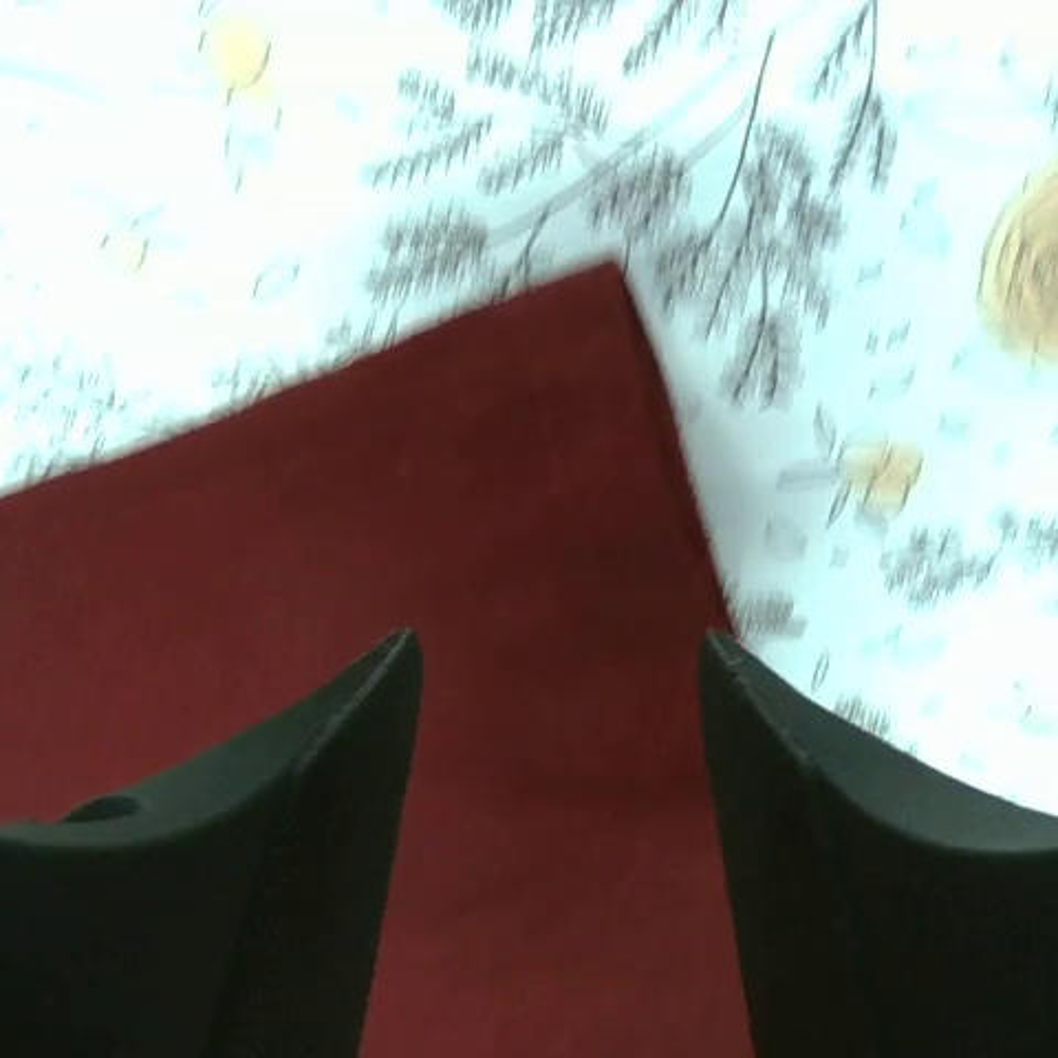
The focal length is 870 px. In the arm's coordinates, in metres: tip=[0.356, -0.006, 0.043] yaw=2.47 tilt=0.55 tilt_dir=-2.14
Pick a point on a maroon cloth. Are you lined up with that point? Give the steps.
Maroon cloth: at (472, 486)
Where the gripper would land: (568, 581)
Error right in the image ≈ -0.019 m
Error up in the image ≈ 0.021 m
Image right, in the arm's axes = (cos(yaw), sin(yaw)) = (cos(2.47), sin(2.47)) = (-0.783, 0.622)
Image up, in the arm's axes = (-sin(yaw), cos(yaw)) = (-0.622, -0.783)
Move = error right × image right + error up × image up = -0.019 × (-0.783, 0.622) + 0.021 × (-0.622, -0.783) = (0.002, -0.028) m
Goal = tip + move = (0.356, -0.006) + (0.002, -0.028) = (0.358, -0.034) m
Distance to move = √(0.002² + (-0.028)²) = 0.028 m
Lined up (within 0.02 m)? 0.028 ≥ 0.02, so no
